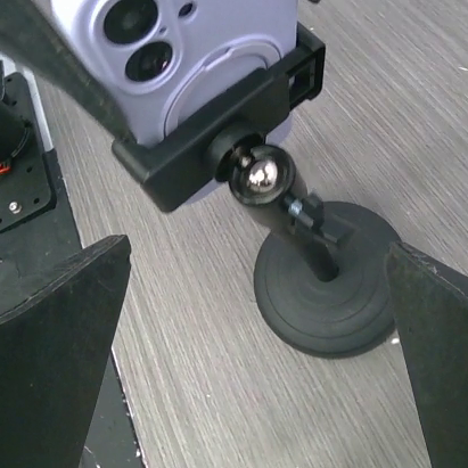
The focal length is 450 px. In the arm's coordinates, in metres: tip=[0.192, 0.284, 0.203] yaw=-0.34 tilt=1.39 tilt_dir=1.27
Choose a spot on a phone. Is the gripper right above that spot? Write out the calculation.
Phone: at (172, 10)
Going straight down, the gripper lands at: (316, 351)
Error right in the picture ≈ -0.008 m
Error up in the picture ≈ 0.045 m
Picture right, in the arm's axes = (cos(yaw), sin(yaw)) = (cos(-0.34), sin(-0.34)) = (0.943, -0.333)
Picture up, in the arm's axes = (-sin(yaw), cos(yaw)) = (0.333, 0.943)
Move = error right · picture right + error up · picture up = -0.008 · (0.943, -0.333) + 0.045 · (0.333, 0.943) = (0.007, 0.045) m
Goal = tip + move = (0.192, 0.284) + (0.007, 0.045) = (0.199, 0.329) m
Length of the move = √(0.007² + 0.045²) = 0.046 m
Lined up (within 0.02 m)? 0.046 ≥ 0.02, so no
